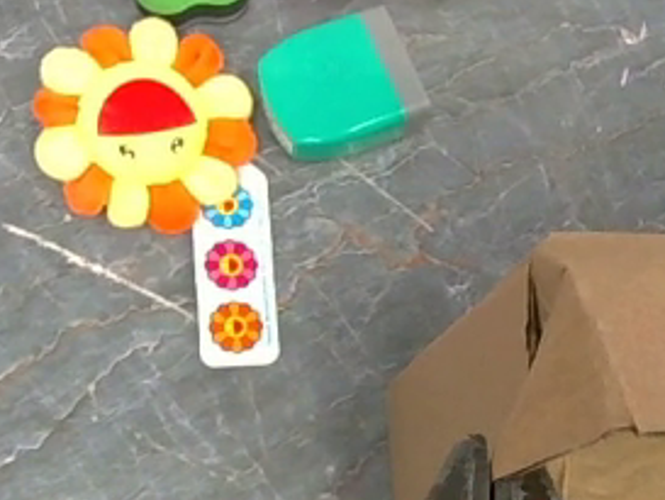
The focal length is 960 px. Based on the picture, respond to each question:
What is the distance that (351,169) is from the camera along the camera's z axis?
353 mm

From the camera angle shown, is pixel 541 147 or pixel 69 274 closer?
pixel 69 274

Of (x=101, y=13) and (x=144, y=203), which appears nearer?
(x=144, y=203)

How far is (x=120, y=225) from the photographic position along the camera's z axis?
340mm

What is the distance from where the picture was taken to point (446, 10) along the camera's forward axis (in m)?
0.373

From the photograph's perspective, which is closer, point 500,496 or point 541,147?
point 500,496

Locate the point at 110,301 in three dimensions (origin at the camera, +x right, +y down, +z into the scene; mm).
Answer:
(-72, 18, 334)

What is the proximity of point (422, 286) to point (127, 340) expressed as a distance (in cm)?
10.1

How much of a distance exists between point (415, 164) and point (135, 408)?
0.130 m

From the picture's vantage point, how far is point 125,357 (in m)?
0.330

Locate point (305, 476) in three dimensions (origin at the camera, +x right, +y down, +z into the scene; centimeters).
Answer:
(-0.9, 7.6, 32.3)

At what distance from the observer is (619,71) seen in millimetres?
372

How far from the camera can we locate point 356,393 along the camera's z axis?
1.088ft

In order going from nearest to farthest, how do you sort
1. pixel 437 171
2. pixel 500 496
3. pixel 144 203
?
pixel 500 496, pixel 144 203, pixel 437 171

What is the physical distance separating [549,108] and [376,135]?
7.3cm

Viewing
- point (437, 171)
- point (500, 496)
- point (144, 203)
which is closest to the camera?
point (500, 496)

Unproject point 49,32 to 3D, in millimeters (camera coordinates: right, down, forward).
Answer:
(-95, -73, 358)

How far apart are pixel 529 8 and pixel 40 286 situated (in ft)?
0.678

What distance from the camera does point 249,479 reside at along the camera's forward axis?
1.055ft

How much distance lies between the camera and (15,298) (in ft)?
1.091

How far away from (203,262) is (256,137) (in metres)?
0.047

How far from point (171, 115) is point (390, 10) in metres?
0.096

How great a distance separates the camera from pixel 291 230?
345mm
